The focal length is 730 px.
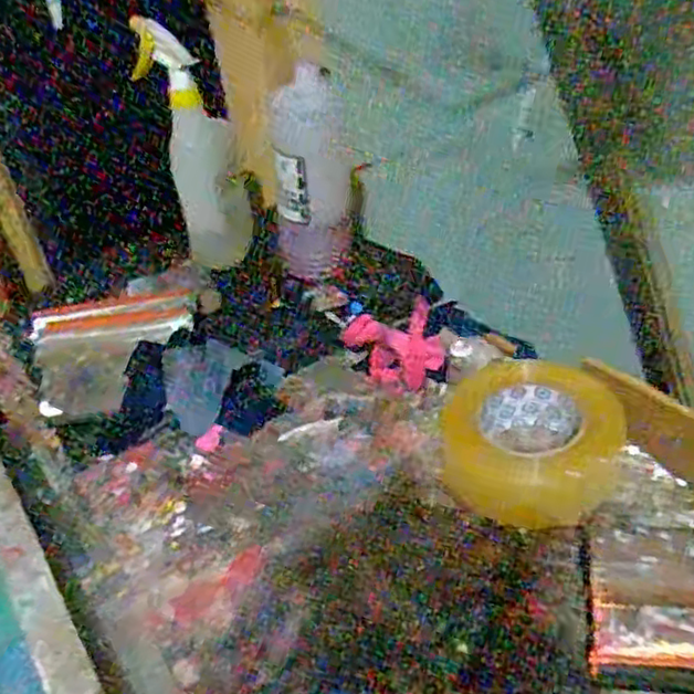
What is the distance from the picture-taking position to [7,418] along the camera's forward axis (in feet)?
2.30

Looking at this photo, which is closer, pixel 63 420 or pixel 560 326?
pixel 63 420

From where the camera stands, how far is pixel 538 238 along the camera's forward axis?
1016 mm

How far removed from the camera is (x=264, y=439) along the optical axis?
2.120ft

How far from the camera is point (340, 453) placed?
63.1cm

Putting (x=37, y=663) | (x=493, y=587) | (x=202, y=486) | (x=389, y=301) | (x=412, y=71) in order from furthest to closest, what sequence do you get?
1. (x=412, y=71)
2. (x=389, y=301)
3. (x=202, y=486)
4. (x=493, y=587)
5. (x=37, y=663)

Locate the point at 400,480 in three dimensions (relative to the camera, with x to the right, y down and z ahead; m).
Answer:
(0.044, 0.110, 0.605)

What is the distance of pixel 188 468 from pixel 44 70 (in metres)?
0.49

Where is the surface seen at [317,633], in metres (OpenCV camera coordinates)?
(-0.020, 0.198, 0.505)

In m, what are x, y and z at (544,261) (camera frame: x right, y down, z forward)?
(0.275, -0.119, 1.018)

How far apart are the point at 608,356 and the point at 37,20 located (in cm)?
80.0

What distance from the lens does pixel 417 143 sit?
104.0 cm

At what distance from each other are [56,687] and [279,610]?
0.15 metres

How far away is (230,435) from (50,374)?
0.605 feet

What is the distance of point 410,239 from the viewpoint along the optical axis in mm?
1109

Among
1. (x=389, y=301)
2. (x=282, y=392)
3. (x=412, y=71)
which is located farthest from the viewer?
(x=412, y=71)

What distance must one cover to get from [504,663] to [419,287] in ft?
1.34

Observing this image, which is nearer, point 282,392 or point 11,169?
point 282,392

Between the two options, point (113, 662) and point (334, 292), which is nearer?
point (113, 662)

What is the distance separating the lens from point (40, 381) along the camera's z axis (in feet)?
2.28

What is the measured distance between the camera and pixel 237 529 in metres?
0.58

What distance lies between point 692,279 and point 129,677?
28.09 inches

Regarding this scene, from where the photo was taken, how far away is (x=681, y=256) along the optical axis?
843 mm
